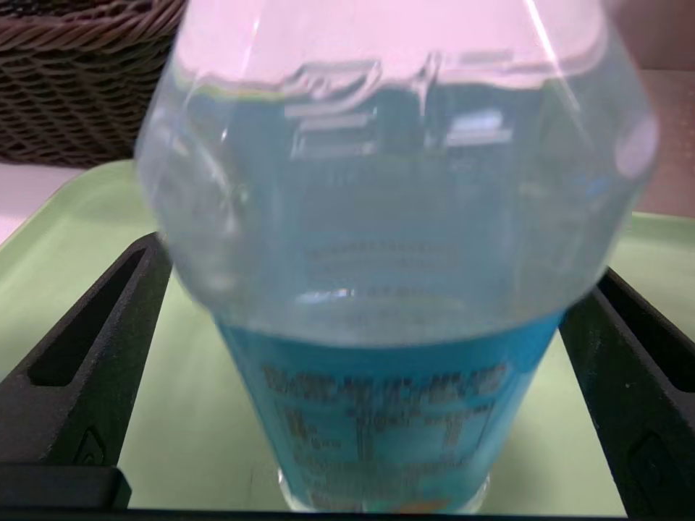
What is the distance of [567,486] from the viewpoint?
0.145 metres

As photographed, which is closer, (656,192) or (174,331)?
(174,331)

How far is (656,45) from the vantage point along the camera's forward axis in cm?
30.8

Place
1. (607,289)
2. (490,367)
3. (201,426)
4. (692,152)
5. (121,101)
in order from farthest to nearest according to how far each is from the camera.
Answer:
(692,152) > (121,101) > (201,426) > (607,289) > (490,367)

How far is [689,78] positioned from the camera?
308mm

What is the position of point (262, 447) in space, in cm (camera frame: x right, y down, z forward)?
(-2.9, 6.3, 15.7)

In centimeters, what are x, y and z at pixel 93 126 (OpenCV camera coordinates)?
(-13.5, -7.1, 24.0)

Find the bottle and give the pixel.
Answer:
(386, 289)

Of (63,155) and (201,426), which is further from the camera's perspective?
(63,155)

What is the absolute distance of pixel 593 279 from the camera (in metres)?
0.102

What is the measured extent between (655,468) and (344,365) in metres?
0.054

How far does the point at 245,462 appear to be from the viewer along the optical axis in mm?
153

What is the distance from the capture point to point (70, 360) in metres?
0.079

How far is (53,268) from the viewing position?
0.725ft

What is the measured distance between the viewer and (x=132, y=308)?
90mm

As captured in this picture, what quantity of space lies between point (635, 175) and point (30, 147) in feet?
1.097

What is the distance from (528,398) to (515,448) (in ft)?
0.062

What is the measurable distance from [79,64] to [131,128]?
4.9 cm
